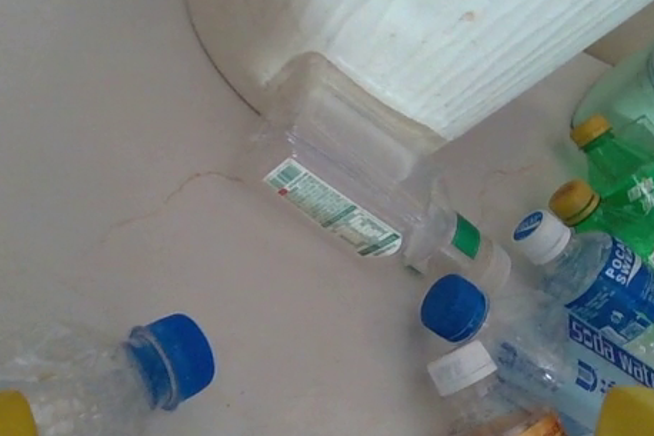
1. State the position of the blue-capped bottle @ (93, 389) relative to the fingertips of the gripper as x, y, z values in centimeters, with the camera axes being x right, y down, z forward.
(-6.3, 1.8, 6.9)
